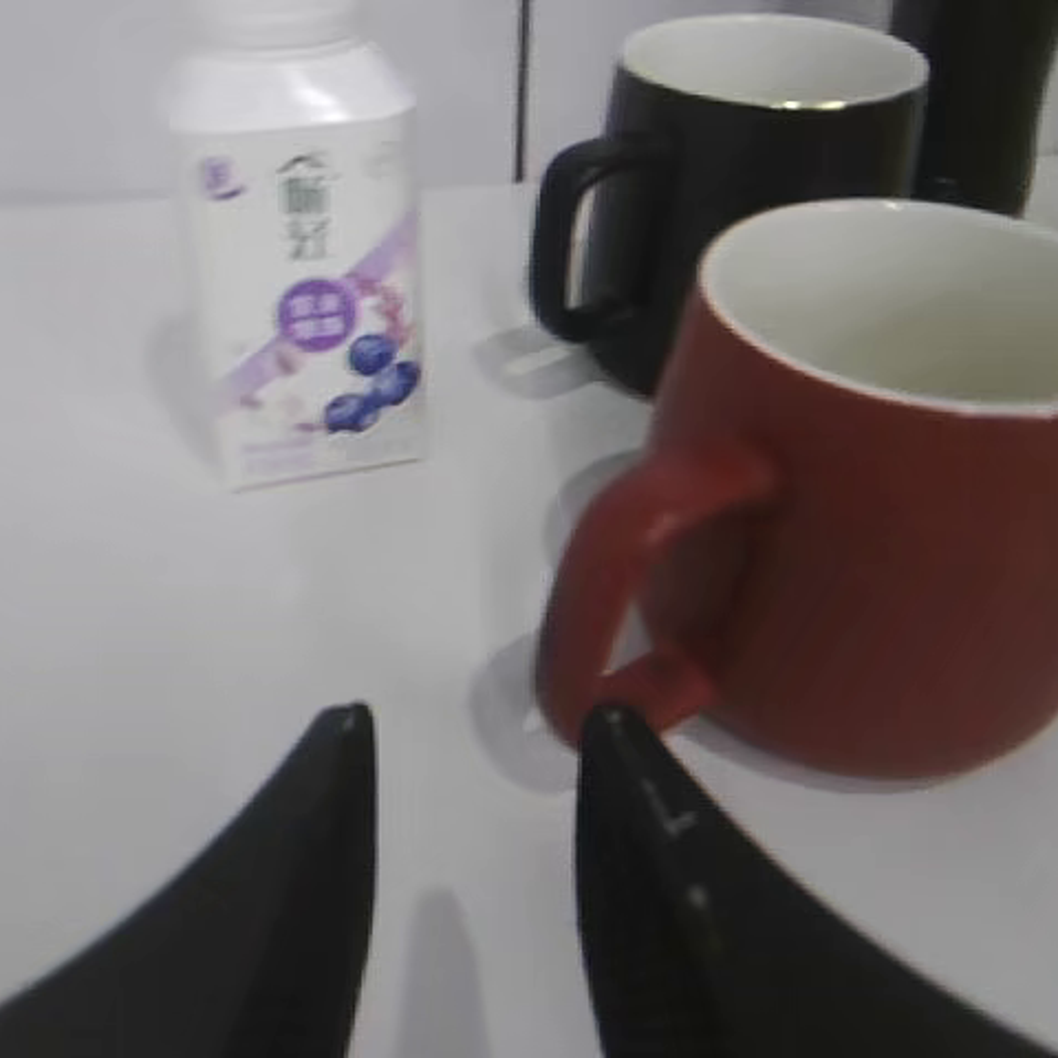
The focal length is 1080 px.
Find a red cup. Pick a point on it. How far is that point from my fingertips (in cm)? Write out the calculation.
Where the fingertips would meet: pixel (477, 810), depth ≈ 12.0 cm
Red cup: pixel (871, 534), depth ≈ 17.0 cm
Forward = object depth - fingertip depth = 17.0 - 12.0 = 5.0 cm
Right of the fingertips ≈ 6.3 cm
Down from the fingertips ≈ -2.8 cm
Straight-line distance = √(forward² + right² + down²) = √(5.0² + 6.3² + (-2.8)²) = 8.5 cm
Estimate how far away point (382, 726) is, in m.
0.215
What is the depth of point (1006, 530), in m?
0.164
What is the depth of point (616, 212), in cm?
29.3
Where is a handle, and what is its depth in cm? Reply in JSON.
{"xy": [664, 497], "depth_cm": 17.3}
